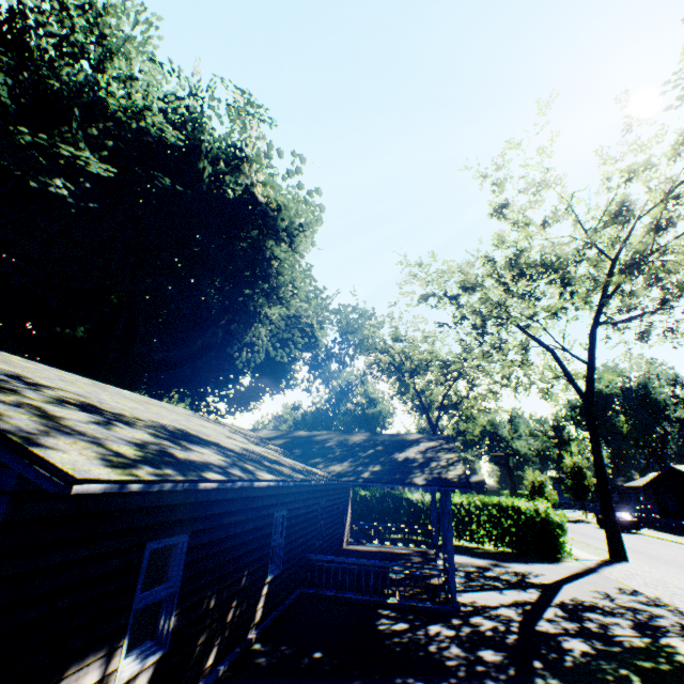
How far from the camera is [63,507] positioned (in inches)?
147

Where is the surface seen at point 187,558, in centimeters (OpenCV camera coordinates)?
(-261, 365, 577)

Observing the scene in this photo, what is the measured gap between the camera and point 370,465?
1290 cm

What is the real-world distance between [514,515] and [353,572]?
11.9 meters

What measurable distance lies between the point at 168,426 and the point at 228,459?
1761mm

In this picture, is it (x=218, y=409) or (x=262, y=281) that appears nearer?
(x=262, y=281)

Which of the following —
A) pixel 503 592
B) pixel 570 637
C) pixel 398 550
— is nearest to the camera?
pixel 570 637

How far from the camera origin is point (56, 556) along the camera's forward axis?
3650 mm

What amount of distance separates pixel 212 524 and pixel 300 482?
6.80 ft

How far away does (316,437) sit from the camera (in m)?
16.8

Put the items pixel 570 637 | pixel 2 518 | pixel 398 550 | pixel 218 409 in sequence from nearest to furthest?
pixel 2 518
pixel 570 637
pixel 398 550
pixel 218 409

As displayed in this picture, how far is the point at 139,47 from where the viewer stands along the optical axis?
13.5m

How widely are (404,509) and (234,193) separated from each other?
2183cm

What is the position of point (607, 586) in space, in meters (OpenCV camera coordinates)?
(11.05, 10.16, 14.23)

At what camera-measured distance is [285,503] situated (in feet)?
33.9

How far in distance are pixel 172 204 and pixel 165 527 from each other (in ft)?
55.1

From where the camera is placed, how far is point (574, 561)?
1869 cm

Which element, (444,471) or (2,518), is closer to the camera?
(2,518)

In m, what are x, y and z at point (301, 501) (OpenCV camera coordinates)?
(-1.39, 5.52, 11.82)

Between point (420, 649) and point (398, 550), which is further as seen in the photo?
point (398, 550)

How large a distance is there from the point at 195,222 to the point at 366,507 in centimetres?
2125

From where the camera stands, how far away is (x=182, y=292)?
17391 millimetres

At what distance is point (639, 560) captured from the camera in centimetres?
1981
